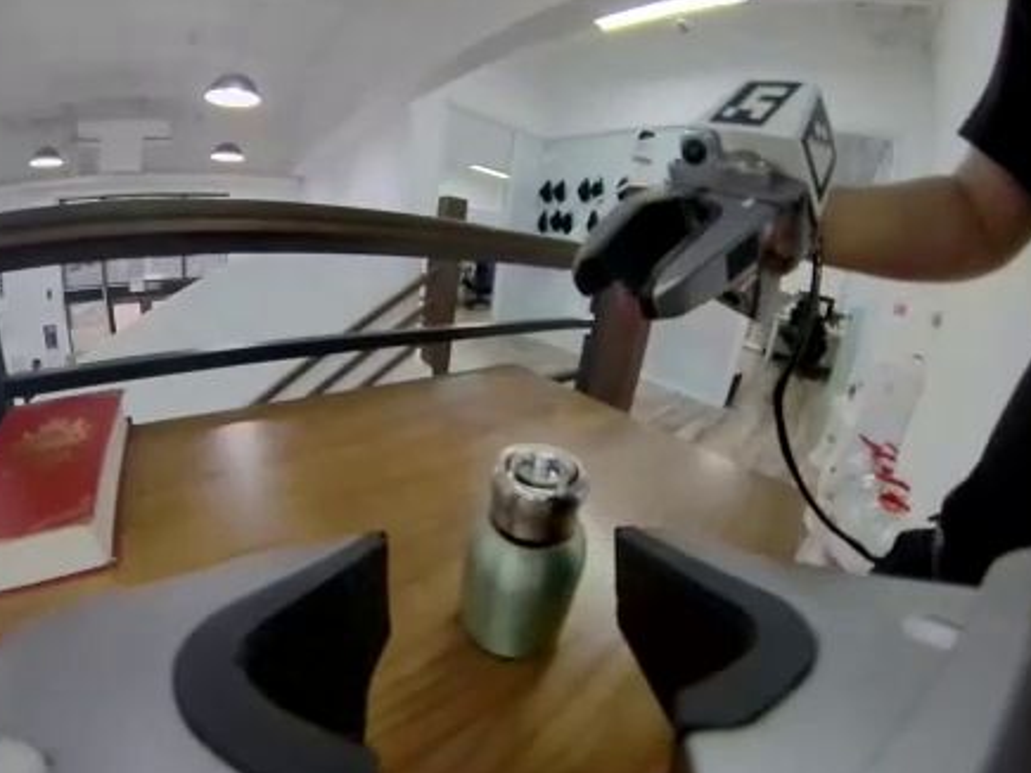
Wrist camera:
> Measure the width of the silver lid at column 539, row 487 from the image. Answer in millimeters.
I'd put it at 47 mm.
